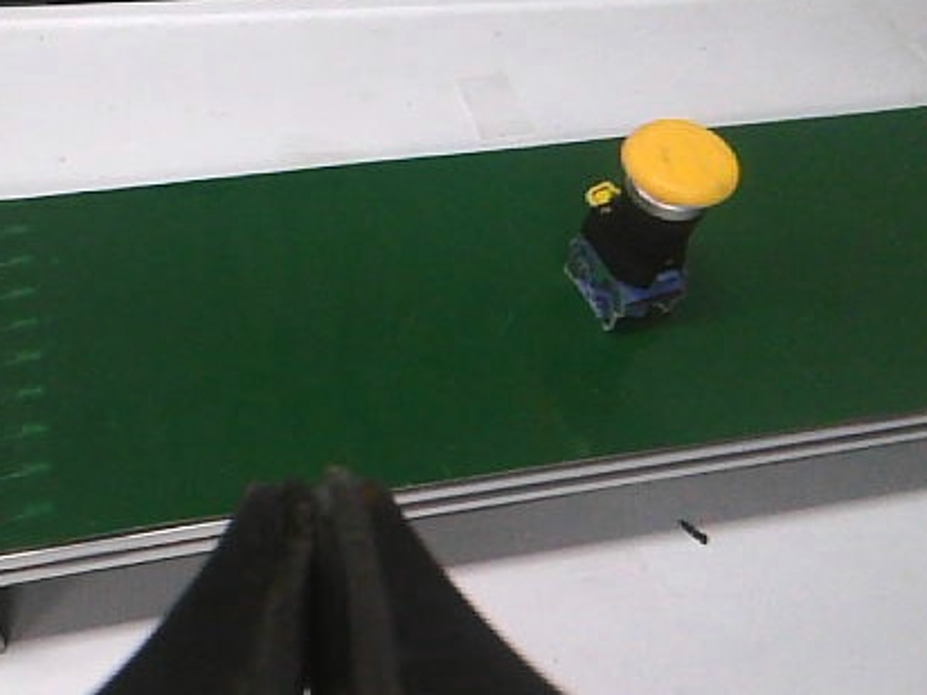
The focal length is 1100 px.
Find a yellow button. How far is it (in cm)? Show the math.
Position in the image: (678, 163)
Endpoints: (624, 163), (736, 163)
Apparent span = 736 - 624 = 112 px
Real span ≈ 3.7 cm
Distance from the camera = focal length × real span / apparent span = 1100 × 3.7 / 112 = 36.3 cm
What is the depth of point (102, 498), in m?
0.352
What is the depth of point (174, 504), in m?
0.352
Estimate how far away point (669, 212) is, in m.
0.366
